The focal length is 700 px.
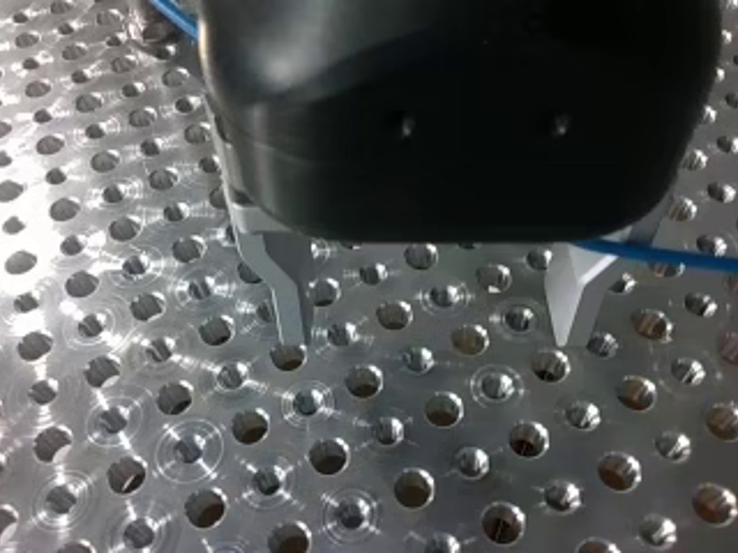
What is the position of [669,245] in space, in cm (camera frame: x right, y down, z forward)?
(8.0, -0.8, 18.5)

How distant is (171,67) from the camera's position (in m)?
0.24

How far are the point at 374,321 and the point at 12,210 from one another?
111 millimetres

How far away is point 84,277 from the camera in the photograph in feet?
0.62

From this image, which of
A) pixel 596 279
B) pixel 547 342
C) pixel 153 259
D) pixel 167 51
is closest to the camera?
pixel 596 279

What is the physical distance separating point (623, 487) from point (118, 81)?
0.639ft

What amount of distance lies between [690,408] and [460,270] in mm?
64

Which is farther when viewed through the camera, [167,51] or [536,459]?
[167,51]

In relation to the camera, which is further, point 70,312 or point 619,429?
point 70,312

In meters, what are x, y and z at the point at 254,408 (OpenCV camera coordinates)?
(-0.027, 0.031, 0.164)

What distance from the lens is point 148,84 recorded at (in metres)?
0.23

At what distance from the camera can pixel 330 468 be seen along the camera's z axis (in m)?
0.16

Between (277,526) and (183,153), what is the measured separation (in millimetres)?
117

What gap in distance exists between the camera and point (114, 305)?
0.18m

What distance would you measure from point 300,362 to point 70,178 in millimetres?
93

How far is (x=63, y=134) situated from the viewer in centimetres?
22.1

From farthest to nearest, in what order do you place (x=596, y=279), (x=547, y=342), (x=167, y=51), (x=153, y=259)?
(x=167, y=51)
(x=153, y=259)
(x=547, y=342)
(x=596, y=279)

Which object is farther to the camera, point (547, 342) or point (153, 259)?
point (153, 259)

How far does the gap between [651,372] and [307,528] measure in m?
0.09

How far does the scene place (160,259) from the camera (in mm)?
191

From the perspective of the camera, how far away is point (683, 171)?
0.654 feet

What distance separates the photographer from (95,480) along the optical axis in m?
0.16

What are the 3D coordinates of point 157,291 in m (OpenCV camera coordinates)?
(-0.055, 0.004, 0.185)
